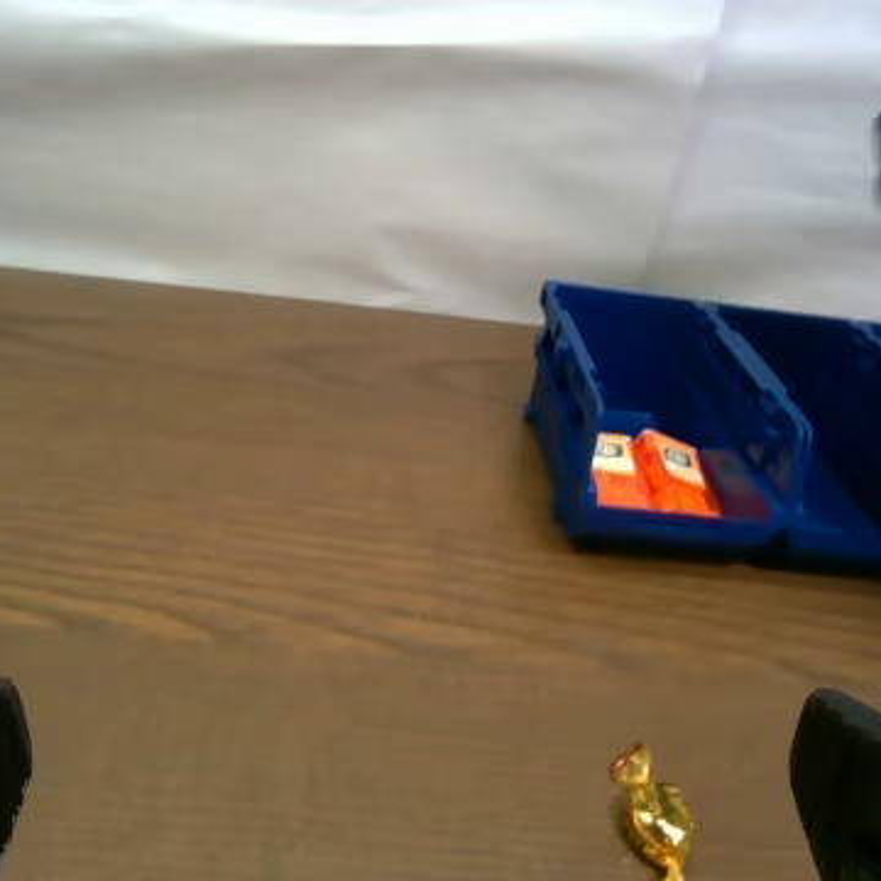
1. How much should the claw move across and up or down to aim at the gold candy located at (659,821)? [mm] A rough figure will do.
Right 85 millimeters, then down 156 millimeters.
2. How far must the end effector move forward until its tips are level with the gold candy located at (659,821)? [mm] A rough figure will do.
112 millimeters.
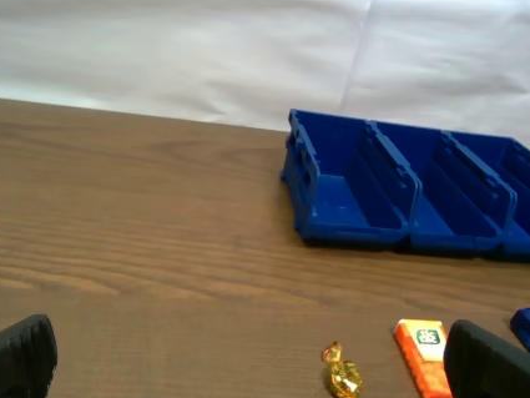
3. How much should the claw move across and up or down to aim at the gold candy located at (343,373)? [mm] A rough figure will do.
Right 64 millimeters, then down 155 millimeters.
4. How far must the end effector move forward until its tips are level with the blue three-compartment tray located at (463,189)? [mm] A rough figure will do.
336 millimeters.
